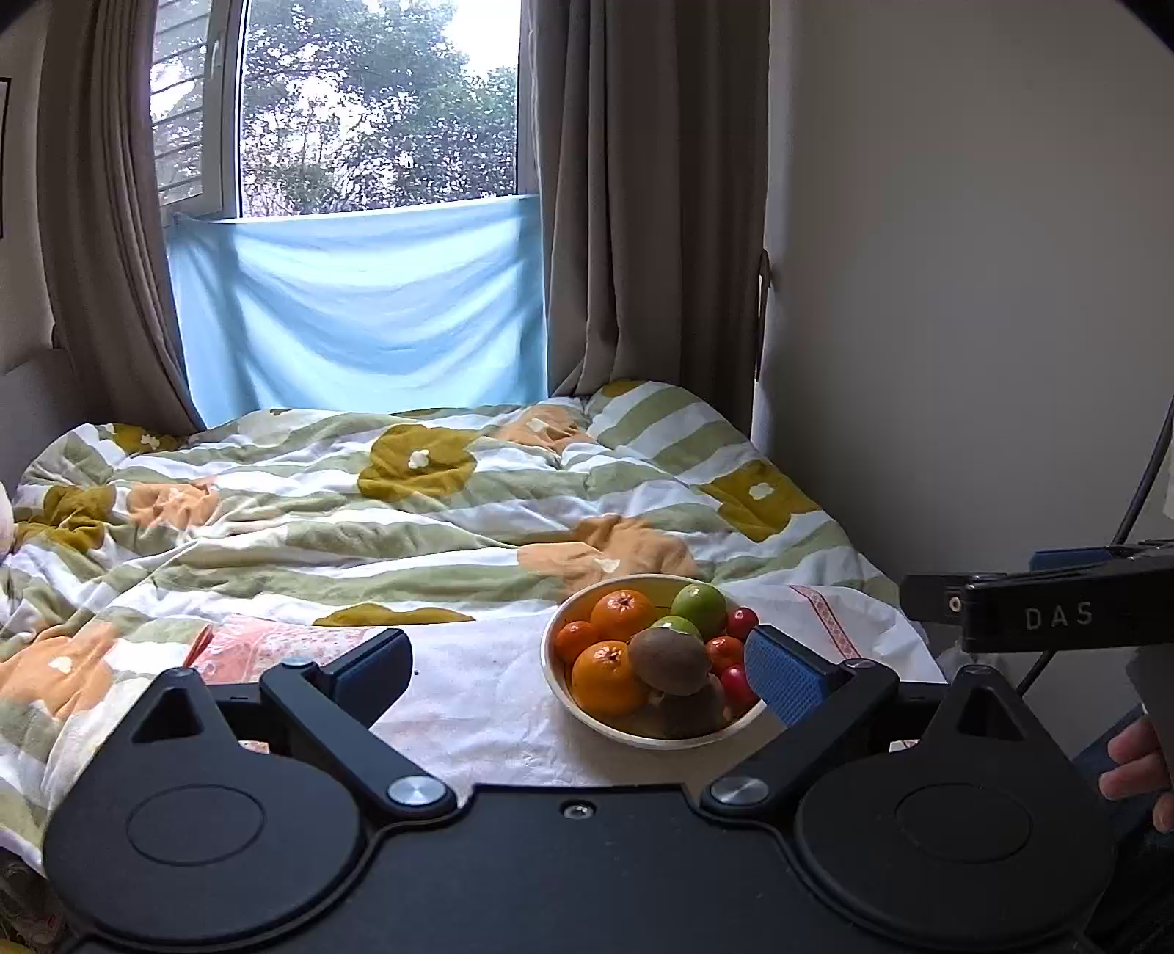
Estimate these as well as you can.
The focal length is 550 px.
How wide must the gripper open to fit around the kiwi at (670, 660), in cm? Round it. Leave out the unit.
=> 6
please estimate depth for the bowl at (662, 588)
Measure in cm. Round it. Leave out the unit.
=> 53
